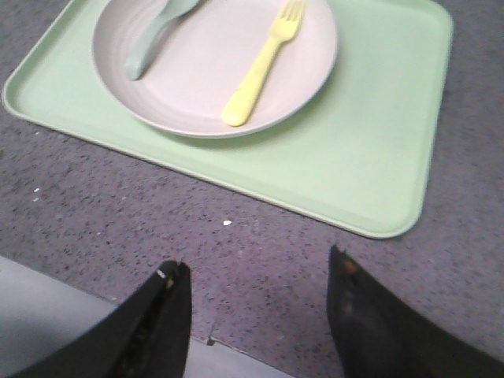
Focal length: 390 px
Question: Required end-effector translation to the plate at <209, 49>?
Answer: left: 4.6cm / up: 5.7cm / forward: 31.1cm

Question: Is the light-green tray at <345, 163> still farther away than 50cm along the line the tool tip is pointing? Write 1 for yes and 0 for no.
Answer: 0

Question: As viewed from the wrist camera, by how much is the fork at <239, 108> above or below the gripper's line?
Answer: up: 1.0cm

Question: Please tell me the depth of the fork at <239, 108> as seen from the camera.
Answer: roughly 34.4cm

Question: need to line the fingers up with the fork at <239, 108>, which way, left or right?
Answer: left

Question: What's the horizontal offset of the light-green tray from the tool tip in this view?
Answer: right: 7.6cm

